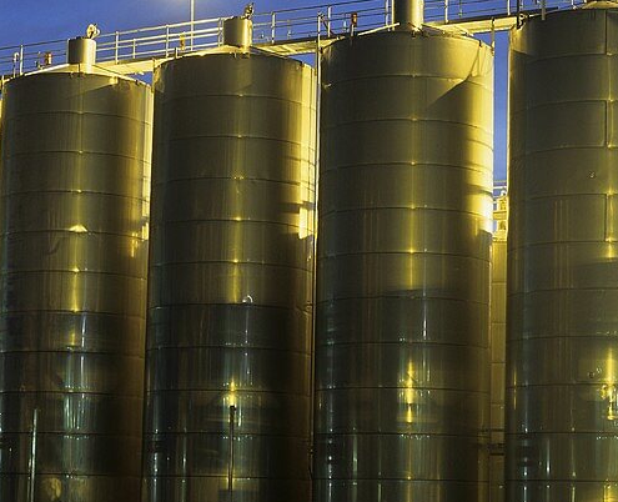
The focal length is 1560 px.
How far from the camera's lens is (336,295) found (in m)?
42.8

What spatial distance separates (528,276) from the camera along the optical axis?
135 ft

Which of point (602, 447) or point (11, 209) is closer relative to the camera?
point (602, 447)

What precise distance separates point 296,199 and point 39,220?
8.37 metres

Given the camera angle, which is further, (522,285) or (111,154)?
(111,154)

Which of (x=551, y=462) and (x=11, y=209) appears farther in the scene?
(x=11, y=209)

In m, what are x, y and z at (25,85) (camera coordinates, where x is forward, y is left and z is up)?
(49.61, 9.06, 5.29)

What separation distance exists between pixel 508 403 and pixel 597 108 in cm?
812

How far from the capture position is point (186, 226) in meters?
45.0

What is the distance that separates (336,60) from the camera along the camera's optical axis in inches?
1739

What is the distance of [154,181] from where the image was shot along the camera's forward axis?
152 ft

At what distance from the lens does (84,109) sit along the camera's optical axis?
4884 centimetres

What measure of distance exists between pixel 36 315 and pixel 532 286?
622 inches

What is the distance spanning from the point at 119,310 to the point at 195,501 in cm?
759

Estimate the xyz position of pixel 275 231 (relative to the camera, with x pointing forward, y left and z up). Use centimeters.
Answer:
(4513, 98, 56)

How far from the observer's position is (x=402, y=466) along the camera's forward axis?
41.3m

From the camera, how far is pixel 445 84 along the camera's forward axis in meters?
43.2

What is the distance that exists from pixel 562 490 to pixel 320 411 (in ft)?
22.9

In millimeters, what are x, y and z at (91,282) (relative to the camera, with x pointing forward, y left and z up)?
(48005, 6724, -984)

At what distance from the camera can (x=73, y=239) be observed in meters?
48.0

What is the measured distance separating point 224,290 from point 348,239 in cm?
414
